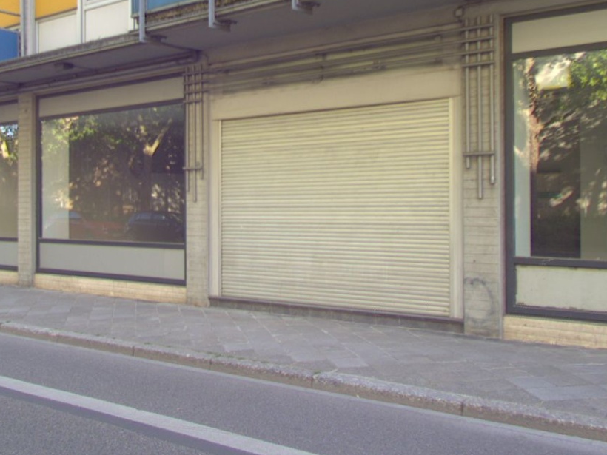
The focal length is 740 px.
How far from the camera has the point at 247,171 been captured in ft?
33.1

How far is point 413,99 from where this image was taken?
29.0ft

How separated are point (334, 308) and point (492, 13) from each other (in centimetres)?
376

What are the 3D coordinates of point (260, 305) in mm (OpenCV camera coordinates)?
(-599, 1003, 9939)

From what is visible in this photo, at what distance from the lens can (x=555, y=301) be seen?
8.15 metres

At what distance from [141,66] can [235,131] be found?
6.33ft

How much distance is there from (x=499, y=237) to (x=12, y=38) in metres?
8.83

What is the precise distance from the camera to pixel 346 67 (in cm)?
909

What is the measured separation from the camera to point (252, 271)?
10.1 meters

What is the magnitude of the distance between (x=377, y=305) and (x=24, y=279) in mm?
6690

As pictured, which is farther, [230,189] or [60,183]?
[60,183]

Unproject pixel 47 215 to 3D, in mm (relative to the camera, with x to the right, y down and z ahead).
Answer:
(-4575, -190, 12676)

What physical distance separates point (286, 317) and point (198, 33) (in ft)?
12.2

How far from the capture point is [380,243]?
9.11 meters

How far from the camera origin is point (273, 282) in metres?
9.91

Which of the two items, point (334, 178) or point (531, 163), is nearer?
point (531, 163)

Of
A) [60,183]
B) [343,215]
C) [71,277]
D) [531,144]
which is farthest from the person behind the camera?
[60,183]

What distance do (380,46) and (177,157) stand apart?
1349 centimetres

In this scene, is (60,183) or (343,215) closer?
(343,215)

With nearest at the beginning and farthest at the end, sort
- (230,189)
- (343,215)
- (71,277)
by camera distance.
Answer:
1. (343,215)
2. (230,189)
3. (71,277)

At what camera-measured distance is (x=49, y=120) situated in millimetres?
12265

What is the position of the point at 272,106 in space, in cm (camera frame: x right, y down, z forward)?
(-42, -156, 982)

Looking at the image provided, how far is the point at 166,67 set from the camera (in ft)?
35.0
